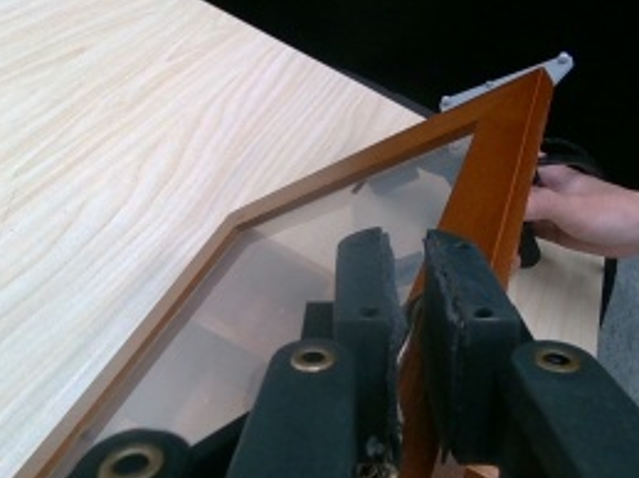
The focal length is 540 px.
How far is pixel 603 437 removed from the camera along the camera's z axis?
0.056m

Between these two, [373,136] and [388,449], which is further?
[373,136]

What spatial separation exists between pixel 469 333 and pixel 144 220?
0.332m

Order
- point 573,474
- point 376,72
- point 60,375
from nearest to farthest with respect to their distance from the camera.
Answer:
point 573,474 < point 60,375 < point 376,72

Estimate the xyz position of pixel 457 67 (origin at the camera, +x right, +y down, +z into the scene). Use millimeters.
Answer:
(163, -202, 621)

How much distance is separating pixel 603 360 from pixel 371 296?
147.4cm

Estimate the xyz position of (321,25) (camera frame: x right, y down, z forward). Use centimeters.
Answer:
(0.4, -26.3, 66.0)

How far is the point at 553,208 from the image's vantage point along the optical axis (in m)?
0.355

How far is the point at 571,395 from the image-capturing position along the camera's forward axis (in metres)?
0.063

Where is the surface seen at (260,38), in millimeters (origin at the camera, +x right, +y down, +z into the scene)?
(-59, -204, 549)

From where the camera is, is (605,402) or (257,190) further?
(257,190)

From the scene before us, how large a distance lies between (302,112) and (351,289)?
424 millimetres

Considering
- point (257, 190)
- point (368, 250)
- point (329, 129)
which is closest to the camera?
point (368, 250)

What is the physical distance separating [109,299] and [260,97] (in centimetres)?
24.0

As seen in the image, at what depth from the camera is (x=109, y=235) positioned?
36.0 centimetres

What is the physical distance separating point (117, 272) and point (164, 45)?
251 mm

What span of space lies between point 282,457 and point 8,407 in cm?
28.0

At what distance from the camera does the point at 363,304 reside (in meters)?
0.084

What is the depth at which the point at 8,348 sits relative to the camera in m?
0.299

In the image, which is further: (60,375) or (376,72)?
(376,72)

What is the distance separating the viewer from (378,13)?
0.620 metres

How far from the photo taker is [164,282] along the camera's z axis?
35.0 cm

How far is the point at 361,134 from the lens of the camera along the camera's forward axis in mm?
497
